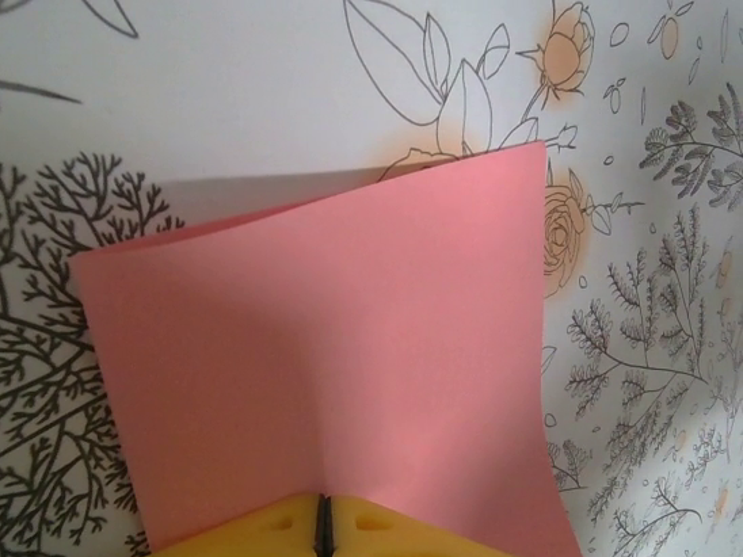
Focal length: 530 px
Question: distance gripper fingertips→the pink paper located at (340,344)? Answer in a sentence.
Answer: I'd put it at 3.2 cm.

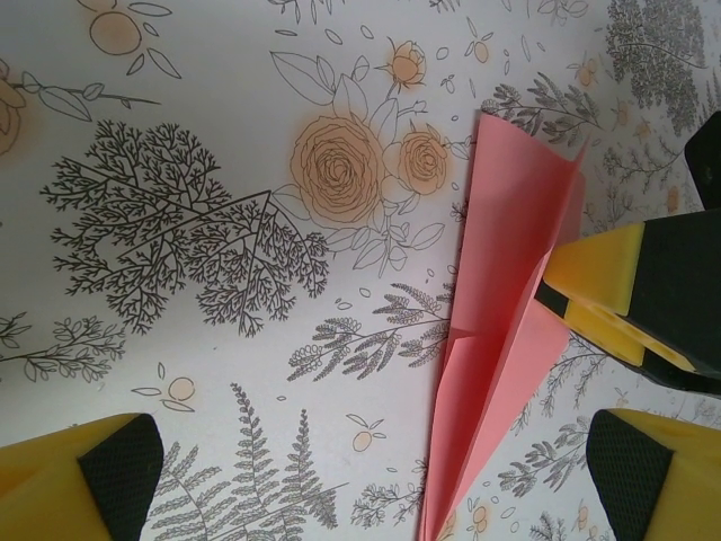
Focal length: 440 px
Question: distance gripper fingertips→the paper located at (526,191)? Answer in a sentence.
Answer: I'd put it at 16.3 cm.

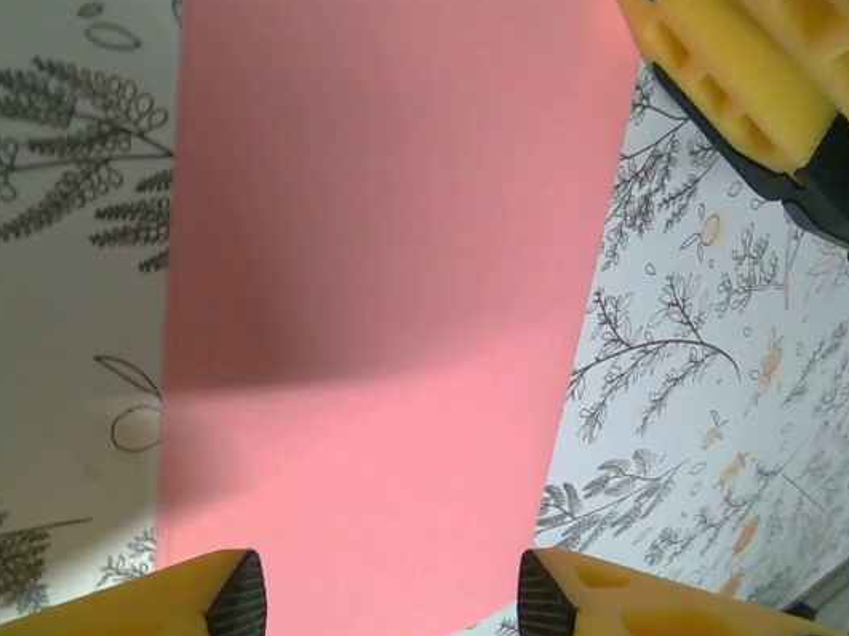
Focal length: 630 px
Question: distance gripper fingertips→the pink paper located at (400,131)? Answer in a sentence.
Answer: I'd put it at 7.2 cm.

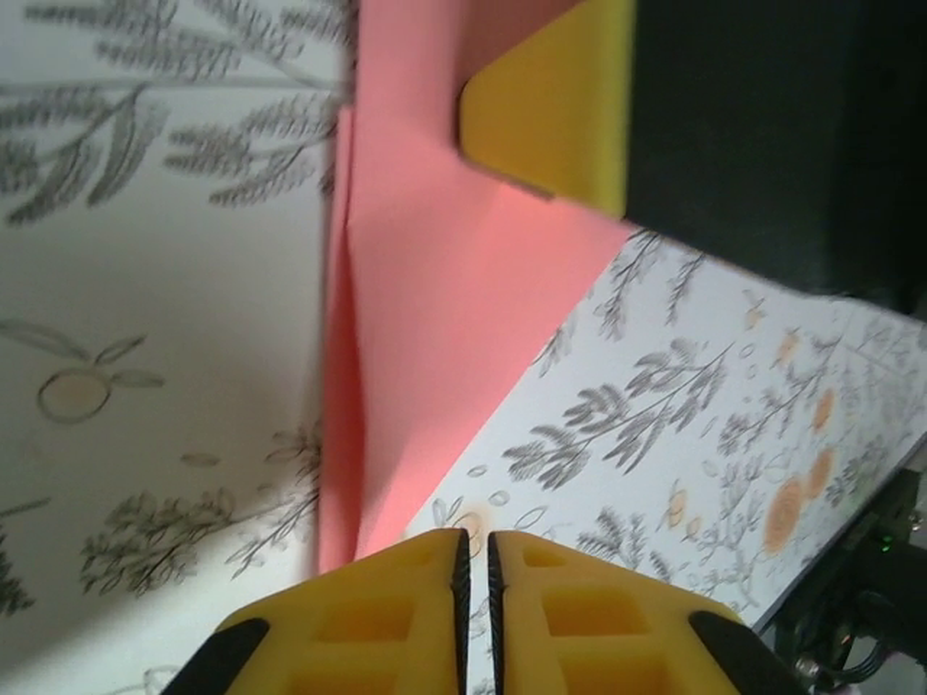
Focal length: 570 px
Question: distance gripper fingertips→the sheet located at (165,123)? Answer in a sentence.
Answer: I'd put it at 8.3 cm.

